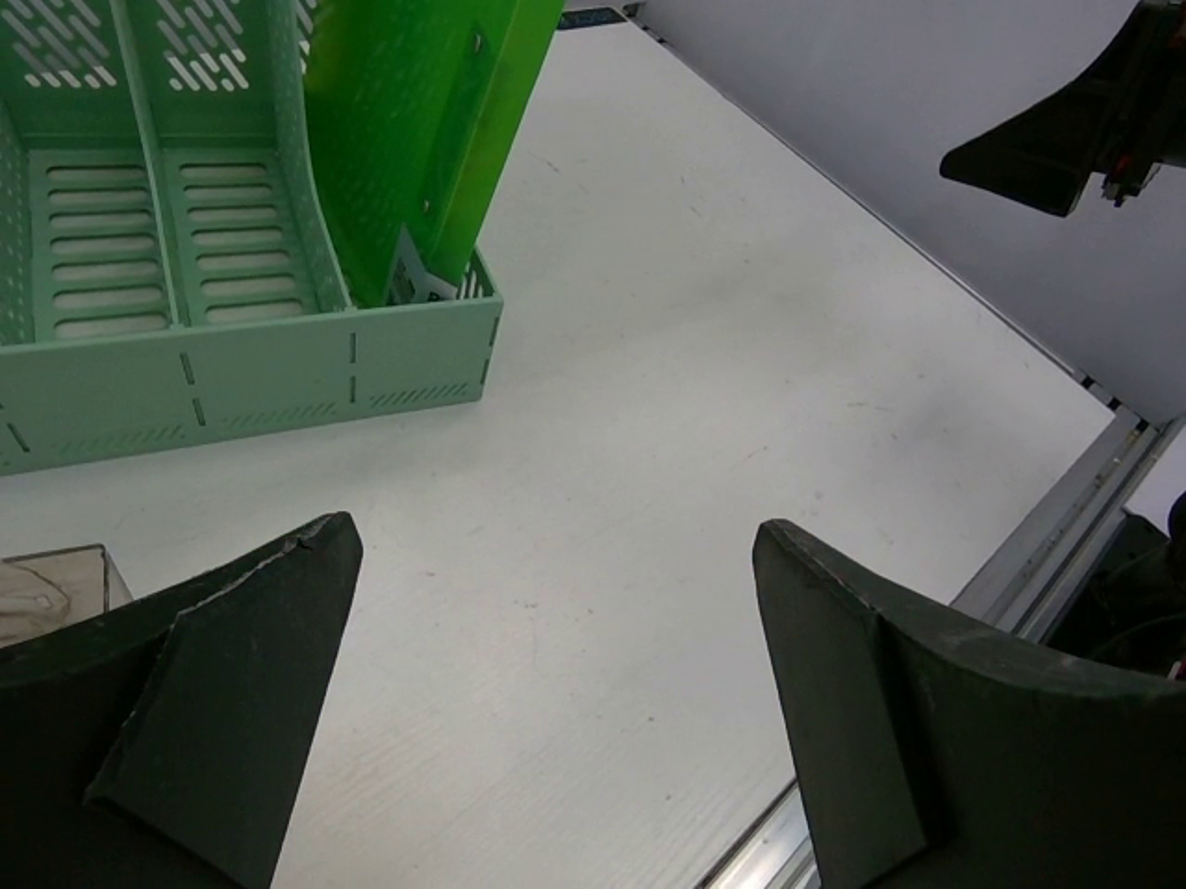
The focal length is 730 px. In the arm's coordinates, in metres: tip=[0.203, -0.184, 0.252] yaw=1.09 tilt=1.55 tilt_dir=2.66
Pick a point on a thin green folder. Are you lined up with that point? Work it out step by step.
Thin green folder: at (438, 75)
Going straight down, the gripper lands at: (431, 796)
Gap right in the image ≈ -0.054 m
Gap up in the image ≈ 0.279 m
Image right, in the arm's axes = (cos(yaw), sin(yaw)) = (cos(1.09), sin(1.09)) = (0.462, 0.887)
Image up, in the arm's axes = (-sin(yaw), cos(yaw)) = (-0.887, 0.462)
Move = gap right × image right + gap up × image up = -0.054 × (0.462, 0.887) + 0.279 × (-0.887, 0.462) = (-0.272, 0.081) m
Target = tip + move = (0.203, -0.184) + (-0.272, 0.081) = (-0.069, -0.103) m
Distance to move = √((-0.272)² + 0.081²) = 0.284 m
Lined up (within 0.02 m)? 0.284 ≥ 0.02, so no
